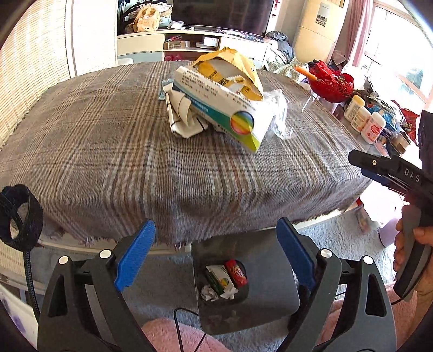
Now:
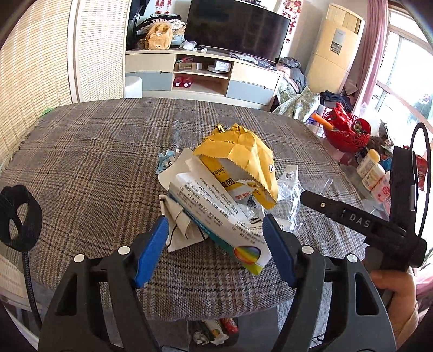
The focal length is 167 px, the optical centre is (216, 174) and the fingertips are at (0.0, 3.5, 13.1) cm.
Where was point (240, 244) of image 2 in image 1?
[235, 111]
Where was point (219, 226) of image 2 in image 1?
[215, 95]
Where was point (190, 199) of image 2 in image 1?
[191, 79]
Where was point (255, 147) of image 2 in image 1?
[238, 54]
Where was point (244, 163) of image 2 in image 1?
[230, 59]
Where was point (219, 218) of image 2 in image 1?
[214, 88]
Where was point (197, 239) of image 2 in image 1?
[197, 129]
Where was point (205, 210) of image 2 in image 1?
[203, 84]
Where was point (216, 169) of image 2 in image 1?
[210, 74]
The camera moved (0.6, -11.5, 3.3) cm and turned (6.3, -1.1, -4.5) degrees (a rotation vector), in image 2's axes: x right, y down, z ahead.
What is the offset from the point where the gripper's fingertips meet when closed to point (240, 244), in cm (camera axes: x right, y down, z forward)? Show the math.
In image 1: (235, 111)
Lens distortion: too large to triangulate
Depth ≈ 14.7 cm
Right of the camera ≈ 2.2 cm
Down from the camera ≈ 6.6 cm
From the fingertips = (right, down, depth) − fingertips = (2.2, 6.6, 14.7) − (0.0, 3.5, 13.1) = (2.2, 3.1, 1.6) cm
If I closed now, would that point be between the fingertips? no
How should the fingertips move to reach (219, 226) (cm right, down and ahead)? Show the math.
In image 1: (215, 95)
Lens distortion: too large to triangulate
Depth ≈ 14.6 cm
Right of the camera = (x − centre x) × depth / focal length = (219 − 216) × 14.6 / 167 = 0.3 cm
Down from the camera = (y − centre y) × depth / focal length = (226 − 174) × 14.6 / 167 = 4.5 cm
From the fingertips = (right, down, depth) − fingertips = (0.3, 4.5, 14.6) − (0.0, 3.5, 13.1) = (0.3, 1.0, 1.5) cm
If I closed now, would that point be between the fingertips? maybe
